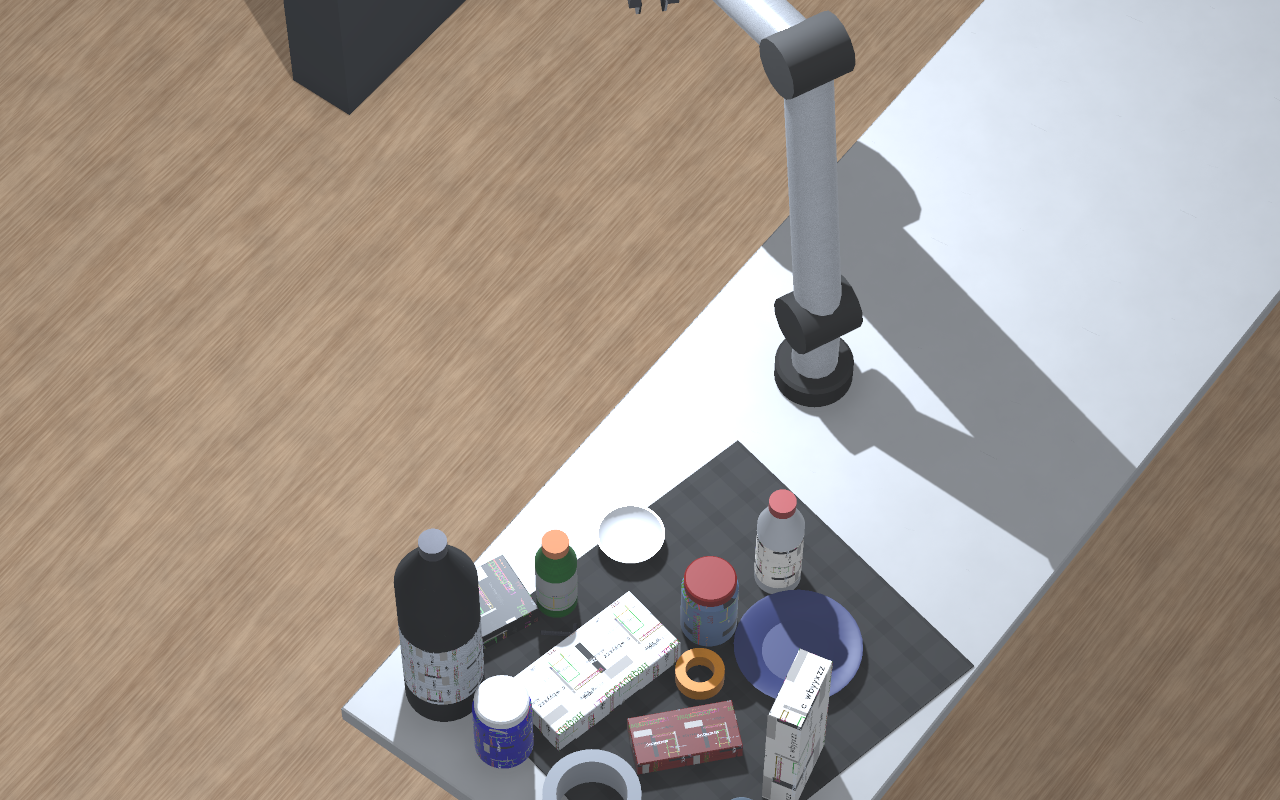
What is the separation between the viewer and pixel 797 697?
3648 millimetres

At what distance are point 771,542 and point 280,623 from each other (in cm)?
105.8

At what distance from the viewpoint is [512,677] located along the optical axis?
3.755m

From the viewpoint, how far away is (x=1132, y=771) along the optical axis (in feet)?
14.997

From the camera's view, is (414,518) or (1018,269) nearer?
(1018,269)

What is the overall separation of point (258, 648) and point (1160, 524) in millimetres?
1227

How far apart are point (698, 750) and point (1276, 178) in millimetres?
1060

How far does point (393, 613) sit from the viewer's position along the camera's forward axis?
4.695 m

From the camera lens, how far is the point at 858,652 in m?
3.875

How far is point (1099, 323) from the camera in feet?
13.574

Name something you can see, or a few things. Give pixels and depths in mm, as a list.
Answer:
- bottle (439, 628): 3670 mm

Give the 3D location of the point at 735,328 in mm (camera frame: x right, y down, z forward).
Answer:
(112, -84, 4131)

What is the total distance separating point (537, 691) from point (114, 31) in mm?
1789

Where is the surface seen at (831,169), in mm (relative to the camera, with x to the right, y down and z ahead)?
(206, -248, 3785)

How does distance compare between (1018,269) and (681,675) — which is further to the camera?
(1018,269)

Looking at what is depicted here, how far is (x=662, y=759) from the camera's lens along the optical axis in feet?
12.438

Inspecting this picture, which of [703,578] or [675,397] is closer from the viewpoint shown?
[703,578]

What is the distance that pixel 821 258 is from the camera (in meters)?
3.879
